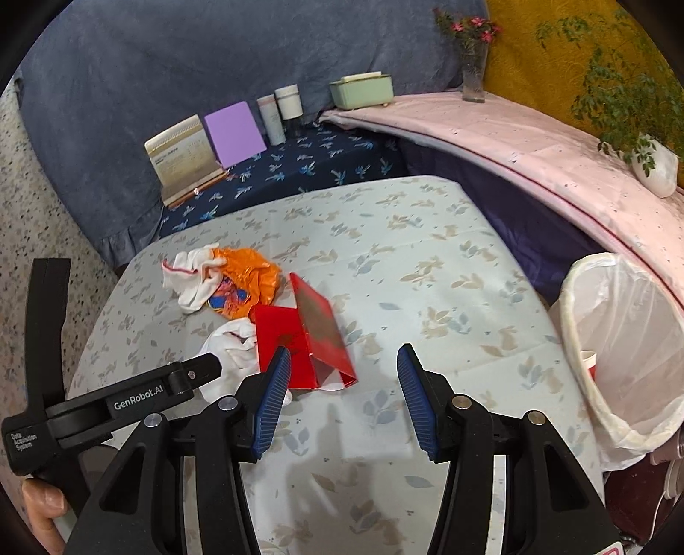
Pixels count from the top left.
Input: how far is it the green box near (363, 89) to the red card near (308, 337)
[cm]
Output: 84.5cm
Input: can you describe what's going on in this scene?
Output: a black gripper is reaching over a table with a leaf-print cover, where a folded red card, an orange plastic bag and some white cloth-like items are lying. behind it is a dark blue covered surface with a purple panel and a few containers, and a pink-covered ledge with plants runs along the right. a bin with a white liner stands beside the table.
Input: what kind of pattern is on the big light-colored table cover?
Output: scattered leaf sprigs
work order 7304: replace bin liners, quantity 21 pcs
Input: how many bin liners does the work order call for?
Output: it calls for 21 pcs.
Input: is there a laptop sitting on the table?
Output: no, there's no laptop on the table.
Input: Between the green box near (363, 89) and the orange bag near (248, 273), which is further from where the shot was taken?
Output: the green box
